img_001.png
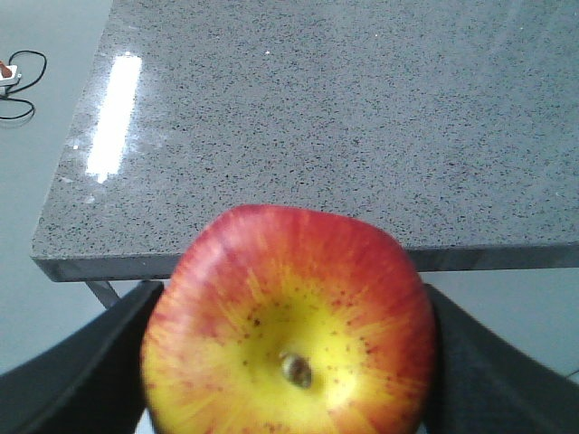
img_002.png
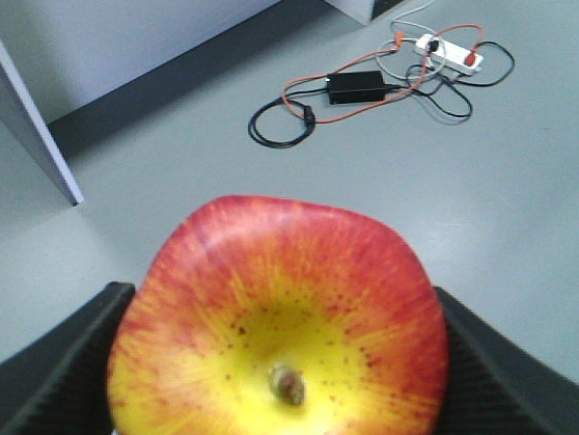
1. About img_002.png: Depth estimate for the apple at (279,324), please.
9.5 cm
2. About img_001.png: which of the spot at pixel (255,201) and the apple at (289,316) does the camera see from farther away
the spot at pixel (255,201)
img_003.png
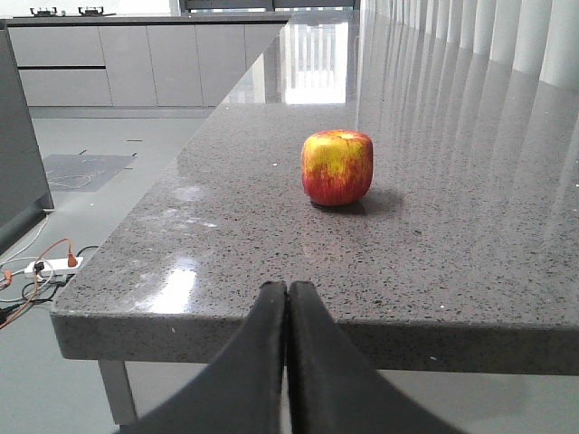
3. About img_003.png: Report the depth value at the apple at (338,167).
39.1 cm
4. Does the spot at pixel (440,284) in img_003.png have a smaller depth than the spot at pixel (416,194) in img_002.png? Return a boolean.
true
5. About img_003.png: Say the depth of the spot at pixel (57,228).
222.0 cm
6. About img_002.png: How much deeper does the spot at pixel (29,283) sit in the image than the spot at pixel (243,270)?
113.0 cm
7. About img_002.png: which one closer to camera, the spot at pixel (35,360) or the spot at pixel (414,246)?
the spot at pixel (35,360)
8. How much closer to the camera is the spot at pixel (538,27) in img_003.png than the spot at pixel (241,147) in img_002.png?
48.1 cm
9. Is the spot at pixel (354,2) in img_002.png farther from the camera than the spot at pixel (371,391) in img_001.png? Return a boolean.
true
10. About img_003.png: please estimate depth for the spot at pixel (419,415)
6.4 cm
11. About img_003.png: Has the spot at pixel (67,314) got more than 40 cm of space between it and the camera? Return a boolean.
false
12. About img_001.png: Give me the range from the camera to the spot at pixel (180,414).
8.2 cm
